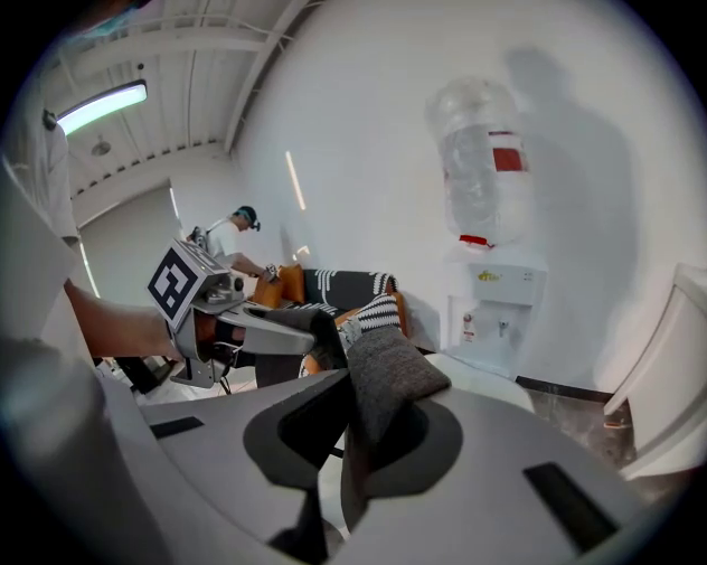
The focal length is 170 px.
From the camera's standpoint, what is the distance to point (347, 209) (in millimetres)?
1026

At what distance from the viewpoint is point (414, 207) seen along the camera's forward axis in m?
0.73

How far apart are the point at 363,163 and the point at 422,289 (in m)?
0.75

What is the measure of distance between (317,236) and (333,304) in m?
0.58

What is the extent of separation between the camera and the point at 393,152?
0.67 meters

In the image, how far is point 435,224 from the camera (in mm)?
694

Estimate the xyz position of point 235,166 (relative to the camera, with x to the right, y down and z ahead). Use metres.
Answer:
(-1.854, -1.828, 2.056)

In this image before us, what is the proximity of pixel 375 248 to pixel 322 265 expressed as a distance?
2.046ft

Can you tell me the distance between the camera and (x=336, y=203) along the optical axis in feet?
3.50

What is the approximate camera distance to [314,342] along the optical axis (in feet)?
0.59

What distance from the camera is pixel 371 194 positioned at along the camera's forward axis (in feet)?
2.80

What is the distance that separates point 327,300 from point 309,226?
2.129 ft

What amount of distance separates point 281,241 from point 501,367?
2.12 m

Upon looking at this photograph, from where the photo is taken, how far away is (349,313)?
950mm

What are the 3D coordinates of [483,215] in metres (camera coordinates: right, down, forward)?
(0.332, -0.174, 0.353)

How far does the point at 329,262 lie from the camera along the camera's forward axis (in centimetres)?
138.4

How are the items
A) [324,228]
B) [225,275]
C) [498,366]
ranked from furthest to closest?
1. [324,228]
2. [498,366]
3. [225,275]

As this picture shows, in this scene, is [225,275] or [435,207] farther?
[435,207]

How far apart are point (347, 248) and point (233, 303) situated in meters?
1.04

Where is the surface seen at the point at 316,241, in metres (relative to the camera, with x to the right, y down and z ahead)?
(-0.318, -0.352, 1.400)

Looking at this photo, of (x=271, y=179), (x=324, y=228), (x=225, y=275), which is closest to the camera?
(x=225, y=275)

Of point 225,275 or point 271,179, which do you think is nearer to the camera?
point 225,275
